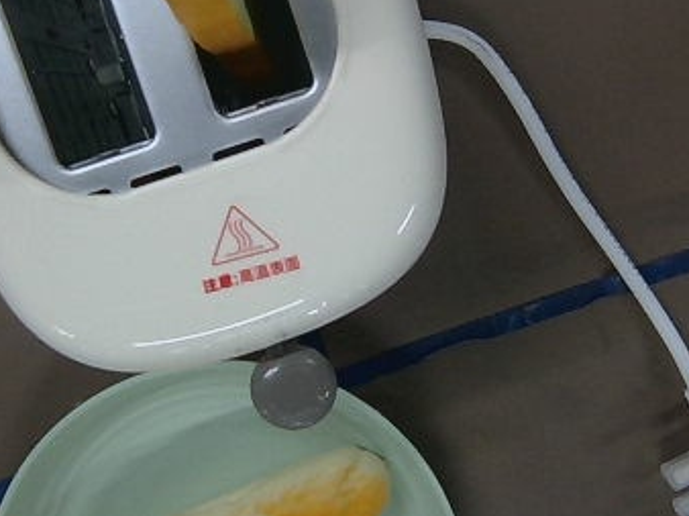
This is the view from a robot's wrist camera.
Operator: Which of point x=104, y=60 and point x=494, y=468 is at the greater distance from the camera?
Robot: Point x=494, y=468.
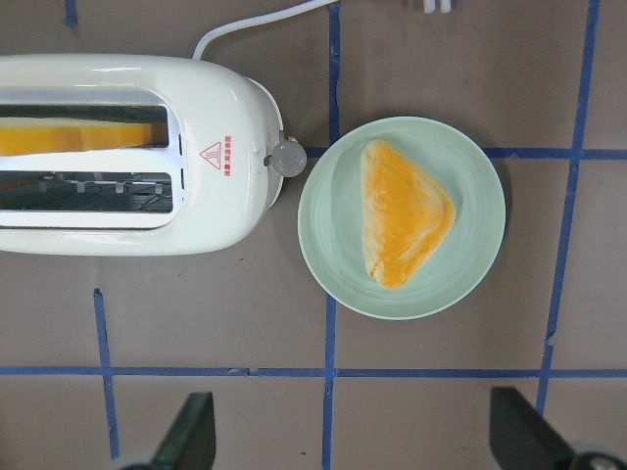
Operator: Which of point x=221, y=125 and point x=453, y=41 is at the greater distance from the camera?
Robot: Point x=453, y=41.
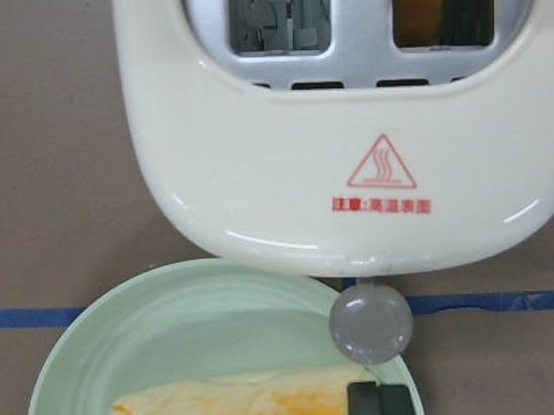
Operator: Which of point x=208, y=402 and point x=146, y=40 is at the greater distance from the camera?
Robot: Point x=208, y=402.
